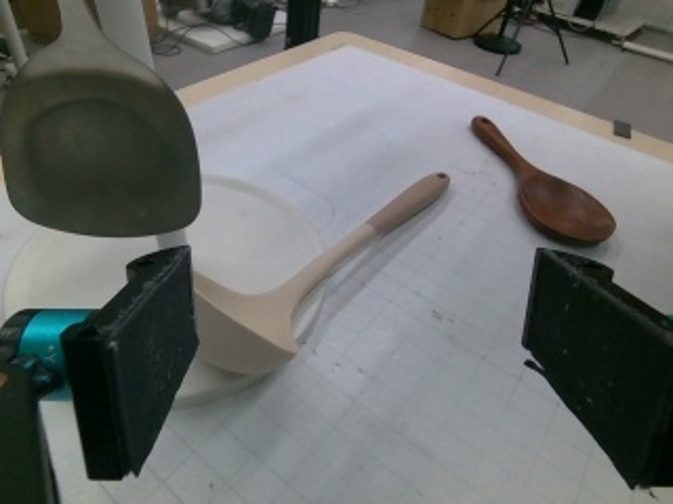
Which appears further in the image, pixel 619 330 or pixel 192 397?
pixel 192 397

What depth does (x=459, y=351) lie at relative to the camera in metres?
0.298

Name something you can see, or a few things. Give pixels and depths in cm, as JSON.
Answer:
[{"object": "hanging spoon", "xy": [95, 135], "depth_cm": 18.1}]

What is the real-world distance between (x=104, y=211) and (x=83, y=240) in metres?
0.140

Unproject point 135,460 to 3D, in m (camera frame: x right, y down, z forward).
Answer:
(-0.032, 0.033, 0.070)

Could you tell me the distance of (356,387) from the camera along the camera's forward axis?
0.269 m

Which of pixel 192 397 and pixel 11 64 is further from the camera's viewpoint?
pixel 11 64

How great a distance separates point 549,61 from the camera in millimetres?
2569

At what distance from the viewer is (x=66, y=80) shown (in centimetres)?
16.8

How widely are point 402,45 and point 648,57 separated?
154.7cm

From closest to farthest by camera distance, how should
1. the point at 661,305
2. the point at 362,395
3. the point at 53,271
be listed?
the point at 362,395 → the point at 53,271 → the point at 661,305

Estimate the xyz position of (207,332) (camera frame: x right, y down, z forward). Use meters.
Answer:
(-0.063, 0.039, 0.218)

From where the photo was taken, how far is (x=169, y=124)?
185 mm

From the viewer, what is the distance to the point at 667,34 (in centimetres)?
315.7

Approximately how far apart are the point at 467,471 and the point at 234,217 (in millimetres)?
232

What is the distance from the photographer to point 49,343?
0.236ft

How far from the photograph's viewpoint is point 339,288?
1.064 ft

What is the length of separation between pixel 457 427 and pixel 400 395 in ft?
0.115
